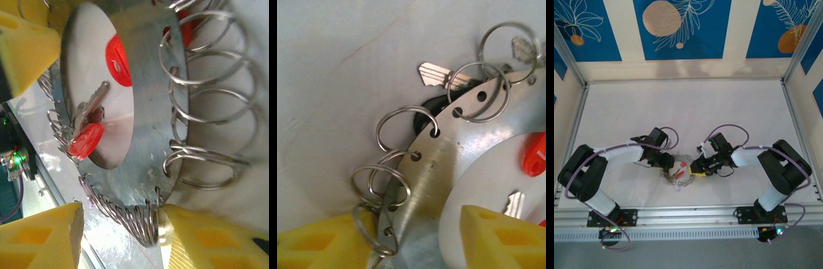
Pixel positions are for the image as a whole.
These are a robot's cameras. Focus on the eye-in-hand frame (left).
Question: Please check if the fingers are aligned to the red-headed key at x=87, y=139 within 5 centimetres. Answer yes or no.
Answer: yes

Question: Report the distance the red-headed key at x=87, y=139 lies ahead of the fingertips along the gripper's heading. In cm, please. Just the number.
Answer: 4.2

